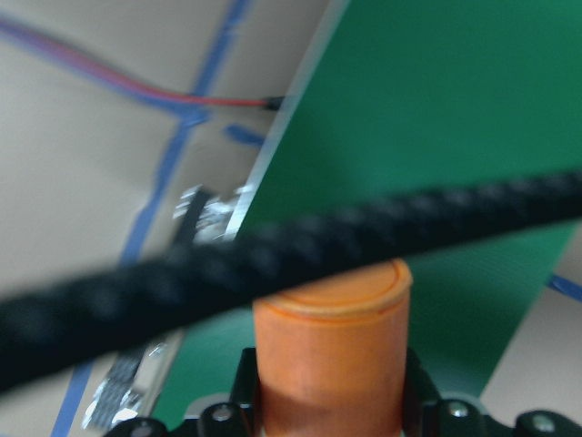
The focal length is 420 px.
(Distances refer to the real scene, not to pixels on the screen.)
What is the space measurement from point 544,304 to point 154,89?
0.288m

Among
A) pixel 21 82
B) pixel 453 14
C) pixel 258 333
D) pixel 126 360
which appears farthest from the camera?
pixel 21 82

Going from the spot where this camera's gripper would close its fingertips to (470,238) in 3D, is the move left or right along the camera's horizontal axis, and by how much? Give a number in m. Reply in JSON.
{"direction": "right", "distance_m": 0.057}

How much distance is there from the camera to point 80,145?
0.245 meters

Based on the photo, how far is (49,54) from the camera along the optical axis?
23.5cm

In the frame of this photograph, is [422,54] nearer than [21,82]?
Yes

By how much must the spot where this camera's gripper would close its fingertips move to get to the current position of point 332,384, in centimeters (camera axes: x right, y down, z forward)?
(-0.1, -1.1, -4.1)

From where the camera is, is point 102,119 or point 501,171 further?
point 102,119

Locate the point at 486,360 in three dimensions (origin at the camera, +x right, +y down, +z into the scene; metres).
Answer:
(0.094, 0.069, 0.207)

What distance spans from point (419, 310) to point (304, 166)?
0.087 meters

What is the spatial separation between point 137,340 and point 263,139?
158 mm

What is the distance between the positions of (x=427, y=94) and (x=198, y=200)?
12.1 cm

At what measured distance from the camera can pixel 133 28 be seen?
23.6cm

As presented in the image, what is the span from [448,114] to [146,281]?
5.67 inches

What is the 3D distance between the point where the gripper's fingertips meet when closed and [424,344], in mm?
65

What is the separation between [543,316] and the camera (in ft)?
0.950

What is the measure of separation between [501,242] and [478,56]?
0.276 feet

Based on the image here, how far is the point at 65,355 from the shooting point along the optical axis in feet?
0.364

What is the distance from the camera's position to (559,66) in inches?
7.36

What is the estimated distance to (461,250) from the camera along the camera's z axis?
0.642ft

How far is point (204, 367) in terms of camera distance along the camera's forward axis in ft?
0.650

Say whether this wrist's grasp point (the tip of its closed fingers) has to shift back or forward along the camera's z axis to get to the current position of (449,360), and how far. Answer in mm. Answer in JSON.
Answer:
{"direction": "forward", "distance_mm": 45}

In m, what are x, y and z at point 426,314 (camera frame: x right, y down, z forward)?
(0.063, 0.045, 0.199)

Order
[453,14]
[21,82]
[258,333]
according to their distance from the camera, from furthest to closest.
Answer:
1. [21,82]
2. [453,14]
3. [258,333]

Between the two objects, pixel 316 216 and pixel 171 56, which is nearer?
pixel 316 216

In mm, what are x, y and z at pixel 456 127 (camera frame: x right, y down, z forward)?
(72, -41, 188)

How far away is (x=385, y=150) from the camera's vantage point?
18.8cm
